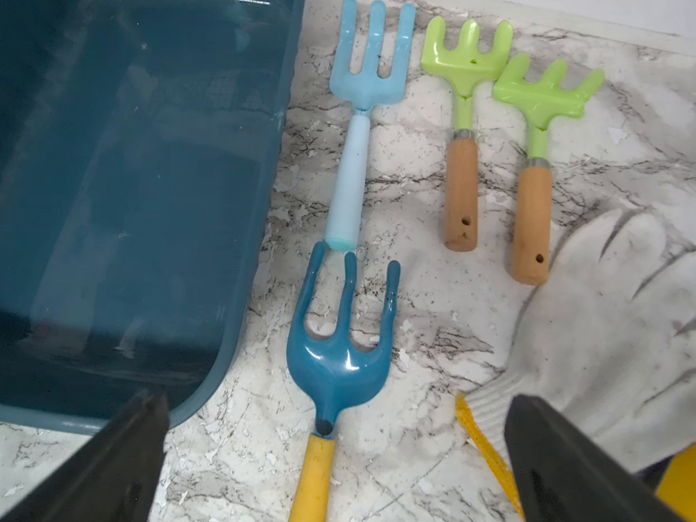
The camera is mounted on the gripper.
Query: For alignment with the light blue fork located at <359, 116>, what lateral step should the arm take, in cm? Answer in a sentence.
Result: Seen from the wrist camera, the light blue fork located at <359, 116> is offset from the fingertips by 2.4 cm right.
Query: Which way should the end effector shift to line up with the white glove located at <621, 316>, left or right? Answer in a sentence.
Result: Relative to the end effector, the white glove located at <621, 316> falls on the right.
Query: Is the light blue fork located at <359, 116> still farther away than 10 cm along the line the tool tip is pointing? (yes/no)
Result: yes
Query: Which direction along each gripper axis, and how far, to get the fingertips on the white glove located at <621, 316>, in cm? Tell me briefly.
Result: Go 19.7 cm right, 8.9 cm down and 13.7 cm forward.
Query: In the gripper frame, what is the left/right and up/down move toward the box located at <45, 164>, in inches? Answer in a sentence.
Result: It's 9.2 in left and 0.9 in down in the gripper's frame.
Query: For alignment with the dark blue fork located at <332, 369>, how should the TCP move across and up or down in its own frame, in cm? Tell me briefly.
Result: Shift 0.3 cm right and 11.4 cm down.
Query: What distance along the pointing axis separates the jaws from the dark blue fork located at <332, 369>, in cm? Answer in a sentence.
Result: In the pointing direction, the distance still to close between the jaws and the dark blue fork located at <332, 369> is 11.7 cm.
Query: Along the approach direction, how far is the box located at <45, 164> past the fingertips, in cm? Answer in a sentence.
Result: The forward offset of the box located at <45, 164> from the gripper's fingertips along the tool axis is 22.9 cm.
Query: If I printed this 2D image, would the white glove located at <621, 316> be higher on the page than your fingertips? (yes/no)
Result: Yes.
